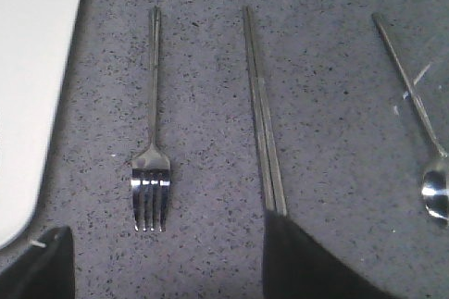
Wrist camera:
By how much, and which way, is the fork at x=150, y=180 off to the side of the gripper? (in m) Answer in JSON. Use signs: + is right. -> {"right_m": -0.012}
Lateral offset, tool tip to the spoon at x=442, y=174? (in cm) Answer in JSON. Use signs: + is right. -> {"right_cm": 17.5}
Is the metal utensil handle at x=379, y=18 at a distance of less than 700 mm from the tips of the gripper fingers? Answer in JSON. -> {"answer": true}
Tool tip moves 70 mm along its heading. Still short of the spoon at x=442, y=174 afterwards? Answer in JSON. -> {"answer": true}
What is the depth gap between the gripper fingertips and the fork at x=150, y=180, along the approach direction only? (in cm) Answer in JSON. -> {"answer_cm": 15.8}
